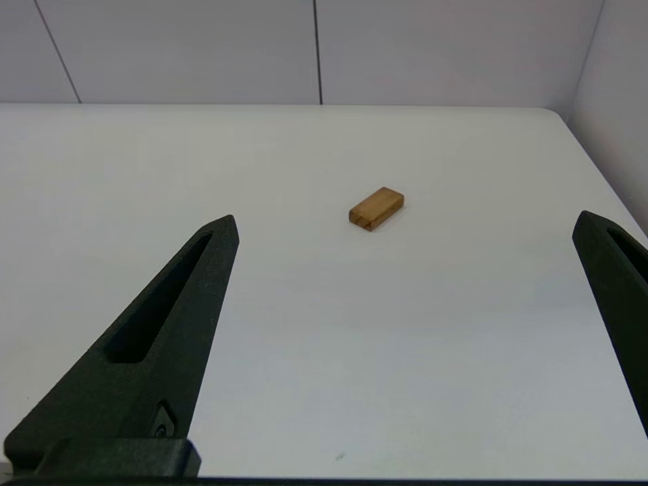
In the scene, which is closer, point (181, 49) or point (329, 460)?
point (329, 460)

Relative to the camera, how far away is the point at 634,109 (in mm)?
470

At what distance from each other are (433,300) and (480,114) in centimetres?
39.4

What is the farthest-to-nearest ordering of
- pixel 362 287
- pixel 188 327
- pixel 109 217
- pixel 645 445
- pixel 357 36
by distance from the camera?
pixel 357 36
pixel 109 217
pixel 362 287
pixel 645 445
pixel 188 327

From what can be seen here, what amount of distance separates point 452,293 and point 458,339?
0.158 feet

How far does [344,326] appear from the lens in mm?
339

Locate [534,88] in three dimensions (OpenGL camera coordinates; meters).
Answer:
(0.316, 0.231, -0.626)

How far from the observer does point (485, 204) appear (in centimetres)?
45.2

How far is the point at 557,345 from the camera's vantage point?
0.305 meters

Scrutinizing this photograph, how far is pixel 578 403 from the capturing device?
0.882ft

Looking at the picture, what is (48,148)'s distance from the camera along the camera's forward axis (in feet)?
2.058

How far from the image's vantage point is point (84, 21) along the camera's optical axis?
0.661 meters

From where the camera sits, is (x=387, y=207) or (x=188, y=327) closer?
(x=188, y=327)

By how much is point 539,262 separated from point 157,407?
37.3 cm

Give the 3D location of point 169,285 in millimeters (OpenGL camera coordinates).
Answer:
(-33, -9, -96)

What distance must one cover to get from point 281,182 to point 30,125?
1.454ft

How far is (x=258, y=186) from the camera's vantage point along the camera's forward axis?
20.12 inches

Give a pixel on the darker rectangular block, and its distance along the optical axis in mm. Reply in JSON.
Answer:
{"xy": [377, 208], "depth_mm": 434}
